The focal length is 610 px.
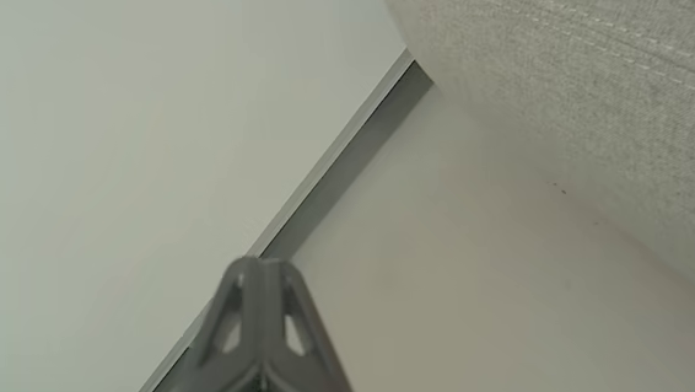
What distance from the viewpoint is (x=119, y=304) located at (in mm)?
832

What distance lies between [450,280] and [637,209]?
424mm

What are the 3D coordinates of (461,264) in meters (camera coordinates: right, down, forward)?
(0.123, 0.076, 0.692)

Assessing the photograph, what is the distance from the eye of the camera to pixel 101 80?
2.214ft

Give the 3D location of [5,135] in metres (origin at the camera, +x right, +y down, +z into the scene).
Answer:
(-0.394, -0.074, 0.662)

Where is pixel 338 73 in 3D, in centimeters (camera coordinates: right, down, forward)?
(-1.4, -15.1, 78.3)

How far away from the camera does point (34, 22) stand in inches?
24.45

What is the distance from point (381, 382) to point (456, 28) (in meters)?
0.46

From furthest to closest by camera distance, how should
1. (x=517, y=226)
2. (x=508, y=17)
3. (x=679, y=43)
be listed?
1. (x=517, y=226)
2. (x=508, y=17)
3. (x=679, y=43)

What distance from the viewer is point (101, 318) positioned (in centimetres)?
83.4

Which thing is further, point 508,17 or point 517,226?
point 517,226

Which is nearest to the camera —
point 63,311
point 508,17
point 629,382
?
point 508,17

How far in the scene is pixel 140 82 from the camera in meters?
0.69

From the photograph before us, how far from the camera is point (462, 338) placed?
648 millimetres

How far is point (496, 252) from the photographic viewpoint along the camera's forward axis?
0.67 m

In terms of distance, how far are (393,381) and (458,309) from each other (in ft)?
0.36

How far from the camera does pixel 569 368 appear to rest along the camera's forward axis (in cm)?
55.4

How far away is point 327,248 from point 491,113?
533 millimetres

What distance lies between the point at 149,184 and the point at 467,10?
21.06 inches

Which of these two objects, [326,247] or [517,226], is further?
[326,247]

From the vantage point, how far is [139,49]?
0.68 m

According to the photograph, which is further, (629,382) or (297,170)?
(297,170)

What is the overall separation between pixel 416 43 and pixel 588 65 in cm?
17.4
